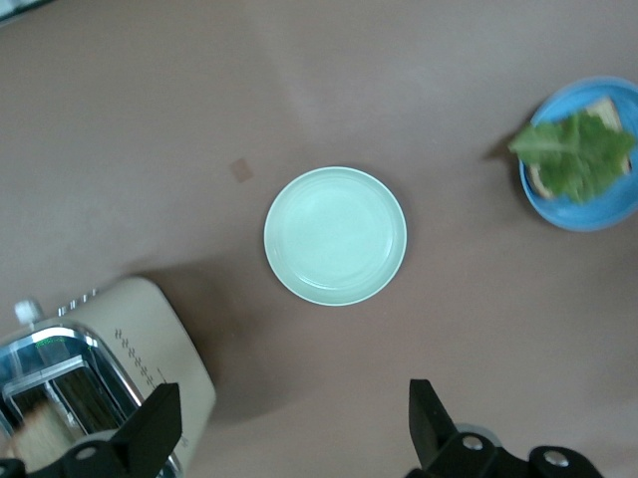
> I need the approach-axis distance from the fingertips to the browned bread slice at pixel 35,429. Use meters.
Close to 0.229 m.
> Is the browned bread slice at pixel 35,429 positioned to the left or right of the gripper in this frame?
Left, I think.
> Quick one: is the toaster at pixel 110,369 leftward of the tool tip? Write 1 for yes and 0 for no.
1
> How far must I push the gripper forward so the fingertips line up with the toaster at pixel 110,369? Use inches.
9.4 in along the approach axis.
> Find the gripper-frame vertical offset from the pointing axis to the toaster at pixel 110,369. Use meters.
For the arm to point straight at the toaster at pixel 110,369, its up/down shift in the tool frame is 0.095 m down.
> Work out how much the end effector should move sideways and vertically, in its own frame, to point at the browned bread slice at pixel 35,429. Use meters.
The gripper should go 0.294 m left and 0.156 m down.
